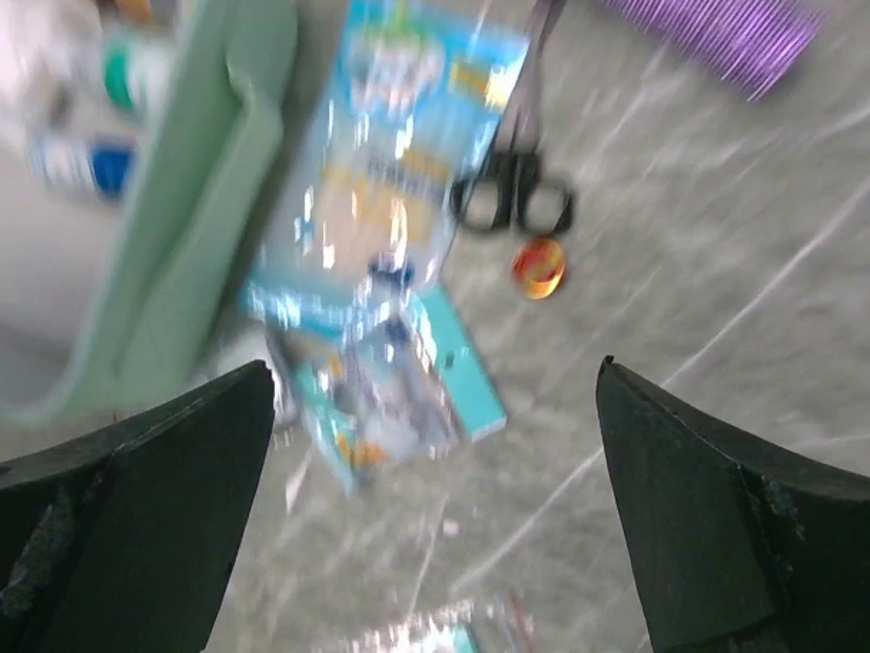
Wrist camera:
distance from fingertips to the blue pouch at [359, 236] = 15.6 cm
